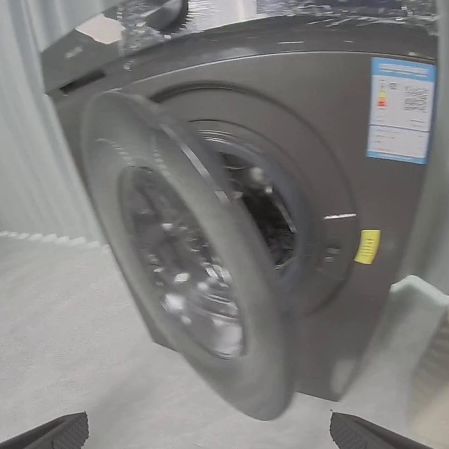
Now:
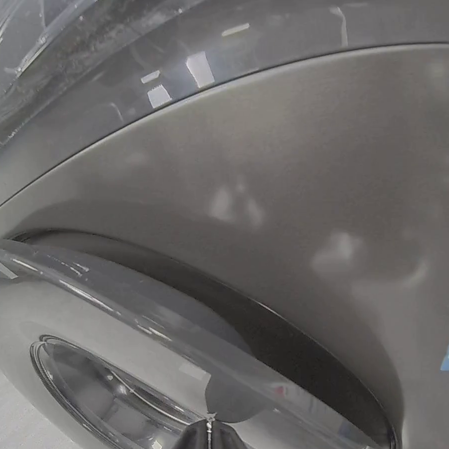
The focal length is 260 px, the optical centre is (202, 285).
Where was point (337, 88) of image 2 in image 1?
[329, 60]
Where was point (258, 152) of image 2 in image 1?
[306, 72]
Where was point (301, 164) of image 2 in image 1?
[317, 77]
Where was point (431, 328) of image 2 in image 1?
[356, 136]
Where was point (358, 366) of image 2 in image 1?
[331, 154]
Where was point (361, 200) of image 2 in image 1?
[332, 89]
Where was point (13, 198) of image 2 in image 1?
[192, 69]
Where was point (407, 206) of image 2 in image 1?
[345, 92]
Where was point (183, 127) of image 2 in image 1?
[286, 61]
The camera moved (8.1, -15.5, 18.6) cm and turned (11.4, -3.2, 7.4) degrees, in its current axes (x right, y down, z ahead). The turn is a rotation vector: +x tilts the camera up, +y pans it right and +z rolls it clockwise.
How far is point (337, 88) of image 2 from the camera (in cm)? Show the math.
Same point in image 1: (329, 60)
Lens distortion: too large to triangulate
Estimated depth ≈ 5.2 cm
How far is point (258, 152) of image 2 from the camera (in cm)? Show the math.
Same point in image 1: (306, 72)
Lens distortion: too large to triangulate
Estimated depth ≈ 7.1 cm
